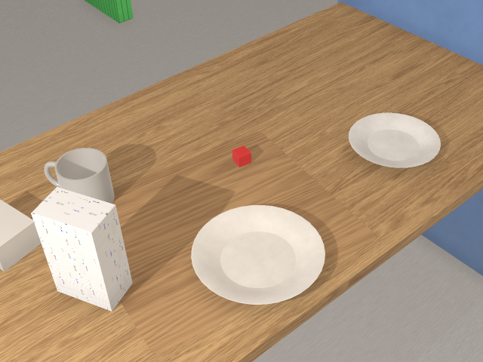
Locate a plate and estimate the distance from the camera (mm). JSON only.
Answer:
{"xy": [258, 254], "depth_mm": 1043}

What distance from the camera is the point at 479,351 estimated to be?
1.60m

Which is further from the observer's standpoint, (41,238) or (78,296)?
(78,296)

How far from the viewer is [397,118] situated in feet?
4.26

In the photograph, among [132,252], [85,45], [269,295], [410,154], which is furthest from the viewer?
[85,45]

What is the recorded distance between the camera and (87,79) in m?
2.61

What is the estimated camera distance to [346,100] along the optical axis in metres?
1.38

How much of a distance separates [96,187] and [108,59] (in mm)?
1748

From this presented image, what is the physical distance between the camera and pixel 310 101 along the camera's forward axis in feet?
4.53

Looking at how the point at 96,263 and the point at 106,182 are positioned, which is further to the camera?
the point at 106,182

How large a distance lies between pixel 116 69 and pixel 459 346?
174.6 centimetres

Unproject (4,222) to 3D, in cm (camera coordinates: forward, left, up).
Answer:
(104.5, 39.0, -6.9)

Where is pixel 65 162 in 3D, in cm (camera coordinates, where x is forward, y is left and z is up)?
(113.4, 31.4, 3.3)

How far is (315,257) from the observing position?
101.8cm

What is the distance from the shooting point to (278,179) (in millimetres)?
1189

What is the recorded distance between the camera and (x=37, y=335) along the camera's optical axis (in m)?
0.94

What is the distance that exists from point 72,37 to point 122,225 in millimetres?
2000

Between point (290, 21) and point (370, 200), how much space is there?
1963 mm
